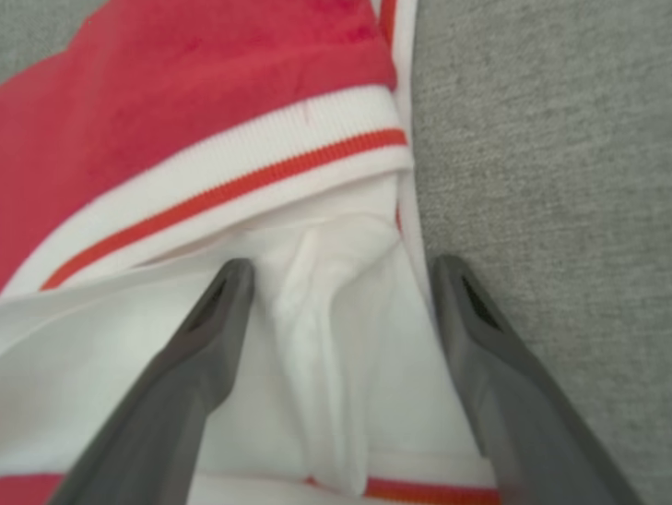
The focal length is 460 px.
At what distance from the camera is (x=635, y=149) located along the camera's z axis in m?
0.081

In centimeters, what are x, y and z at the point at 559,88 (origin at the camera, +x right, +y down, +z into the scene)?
(4.2, -3.1, 8.6)

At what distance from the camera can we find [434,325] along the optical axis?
0.091 meters

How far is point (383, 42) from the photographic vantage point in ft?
0.299

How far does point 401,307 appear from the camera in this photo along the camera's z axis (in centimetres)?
9.0

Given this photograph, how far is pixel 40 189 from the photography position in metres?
0.124

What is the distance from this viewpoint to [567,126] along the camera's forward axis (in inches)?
3.36

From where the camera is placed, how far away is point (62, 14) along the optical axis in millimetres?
132

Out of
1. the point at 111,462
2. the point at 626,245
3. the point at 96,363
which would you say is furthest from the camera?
the point at 96,363

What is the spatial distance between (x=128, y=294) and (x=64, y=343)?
23 millimetres

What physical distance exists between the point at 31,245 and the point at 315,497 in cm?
10.1

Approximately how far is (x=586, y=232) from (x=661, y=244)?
0.47 inches

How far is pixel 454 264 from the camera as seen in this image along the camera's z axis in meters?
0.091

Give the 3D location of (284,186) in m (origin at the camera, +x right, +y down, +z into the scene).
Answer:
(-0.010, -0.013, 0.089)

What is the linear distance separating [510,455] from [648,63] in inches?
2.84

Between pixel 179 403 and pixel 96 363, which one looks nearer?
pixel 179 403

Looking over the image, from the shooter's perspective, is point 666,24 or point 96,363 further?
point 96,363

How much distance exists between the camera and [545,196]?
86 millimetres

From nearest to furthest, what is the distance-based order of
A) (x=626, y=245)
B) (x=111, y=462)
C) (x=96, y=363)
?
1. (x=111, y=462)
2. (x=626, y=245)
3. (x=96, y=363)

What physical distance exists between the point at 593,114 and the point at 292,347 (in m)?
0.072

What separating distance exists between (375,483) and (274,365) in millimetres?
31

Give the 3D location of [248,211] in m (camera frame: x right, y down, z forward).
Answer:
(-0.017, -0.008, 0.091)

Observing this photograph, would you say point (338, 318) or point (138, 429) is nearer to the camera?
point (138, 429)
